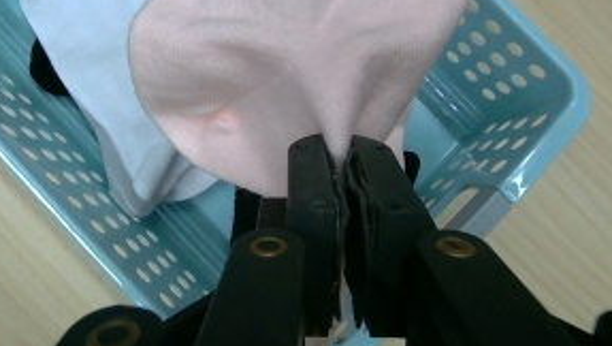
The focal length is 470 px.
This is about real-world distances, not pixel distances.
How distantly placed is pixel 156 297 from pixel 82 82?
134 mm

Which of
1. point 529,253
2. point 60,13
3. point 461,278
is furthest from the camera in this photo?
point 529,253

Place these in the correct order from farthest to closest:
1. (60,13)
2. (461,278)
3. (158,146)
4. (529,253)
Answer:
(529,253)
(60,13)
(158,146)
(461,278)

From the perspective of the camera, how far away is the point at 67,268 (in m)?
0.274

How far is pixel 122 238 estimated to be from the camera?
0.220 metres

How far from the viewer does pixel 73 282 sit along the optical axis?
27.4cm

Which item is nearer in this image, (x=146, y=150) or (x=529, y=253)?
(x=146, y=150)

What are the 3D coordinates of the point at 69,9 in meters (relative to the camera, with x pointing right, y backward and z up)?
(-0.142, -0.268, 0.098)

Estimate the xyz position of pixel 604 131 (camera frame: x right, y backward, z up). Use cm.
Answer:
(19.1, -29.8, 2.7)

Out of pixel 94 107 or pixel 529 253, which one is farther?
pixel 529 253

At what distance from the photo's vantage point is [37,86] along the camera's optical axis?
0.272m

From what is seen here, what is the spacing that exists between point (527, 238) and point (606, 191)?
0.198 ft

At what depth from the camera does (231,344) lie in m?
0.053

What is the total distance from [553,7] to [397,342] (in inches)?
9.28

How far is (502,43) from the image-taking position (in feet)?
0.744

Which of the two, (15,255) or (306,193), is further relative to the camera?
(15,255)

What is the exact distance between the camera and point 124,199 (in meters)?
0.243

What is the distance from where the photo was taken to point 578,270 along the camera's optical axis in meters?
0.295

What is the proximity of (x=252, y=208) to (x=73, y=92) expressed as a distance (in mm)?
121

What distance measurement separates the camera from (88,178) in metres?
0.243

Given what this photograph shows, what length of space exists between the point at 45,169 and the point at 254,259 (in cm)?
17.8

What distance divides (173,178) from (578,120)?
0.668 ft

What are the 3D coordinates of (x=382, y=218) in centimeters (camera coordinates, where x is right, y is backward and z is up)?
(1.3, -7.7, -0.7)
